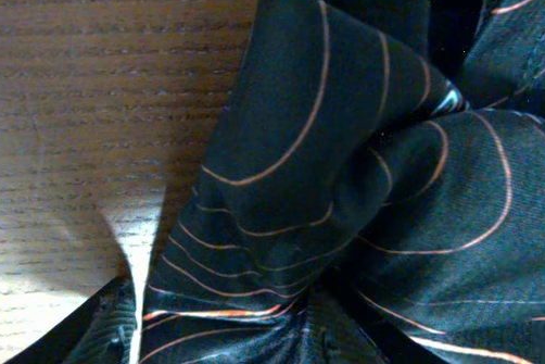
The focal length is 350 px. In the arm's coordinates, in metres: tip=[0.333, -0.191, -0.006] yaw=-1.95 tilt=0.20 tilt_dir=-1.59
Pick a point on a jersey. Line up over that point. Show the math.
Jersey: at (362, 190)
Spot straight below the gripper: (217, 293)
Gap right in the picture ≈ 0.027 m
Gap up in the picture ≈ 0.035 m
Picture right, in the arm's axes = (cos(yaw), sin(yaw)) = (cos(-1.95), sin(-1.95)) = (-0.370, -0.929)
Picture up, in the arm's axes = (-sin(yaw), cos(yaw)) = (0.929, -0.370)
Move = gap right · picture right + gap up · picture up = 0.027 · (-0.370, -0.929) + 0.035 · (0.929, -0.370) = (0.023, -0.038) m
New position = tip + move = (0.333, -0.191) + (0.023, -0.038) = (0.356, -0.229) m
Distance to move = √(0.023² + (-0.038)²) = 0.044 m
Lined up already (within 0.02 m)? 0.044 ≥ 0.02, so no
